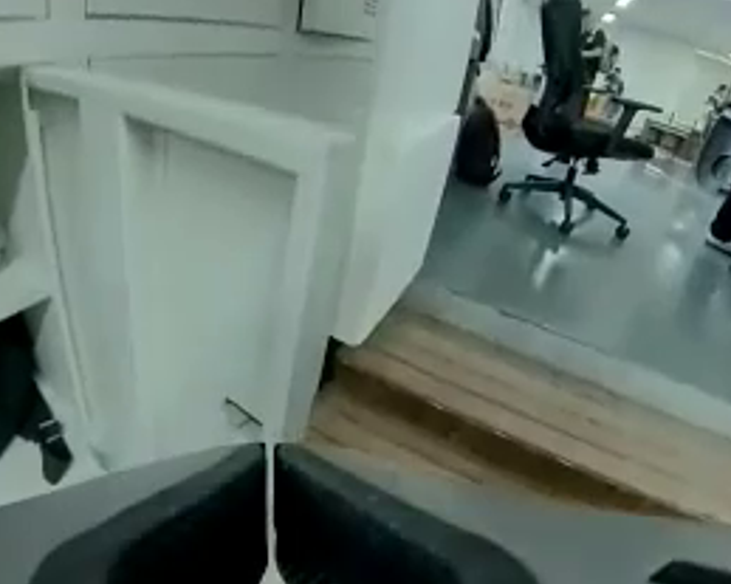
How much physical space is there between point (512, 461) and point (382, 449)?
32.8cm

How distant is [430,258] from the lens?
61.65 inches

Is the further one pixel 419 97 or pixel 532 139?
pixel 532 139

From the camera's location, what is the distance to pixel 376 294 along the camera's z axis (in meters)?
1.039

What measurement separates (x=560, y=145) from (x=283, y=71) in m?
1.838

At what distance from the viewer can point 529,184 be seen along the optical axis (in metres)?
2.241

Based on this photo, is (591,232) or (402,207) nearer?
(402,207)

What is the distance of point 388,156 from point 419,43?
0.230 metres

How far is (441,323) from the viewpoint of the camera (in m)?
1.364

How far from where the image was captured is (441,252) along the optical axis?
5.298ft

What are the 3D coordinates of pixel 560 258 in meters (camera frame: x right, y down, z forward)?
(0.809, -0.128, 1.758)

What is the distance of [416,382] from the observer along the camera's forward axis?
115.6 centimetres

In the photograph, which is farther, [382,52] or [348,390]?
[348,390]

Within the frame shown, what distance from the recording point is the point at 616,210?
234.8 cm

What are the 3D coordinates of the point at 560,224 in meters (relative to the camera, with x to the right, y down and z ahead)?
(0.949, -0.309, 2.038)

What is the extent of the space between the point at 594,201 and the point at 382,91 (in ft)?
5.770

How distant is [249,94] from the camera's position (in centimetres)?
43.9

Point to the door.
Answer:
[207, 252]
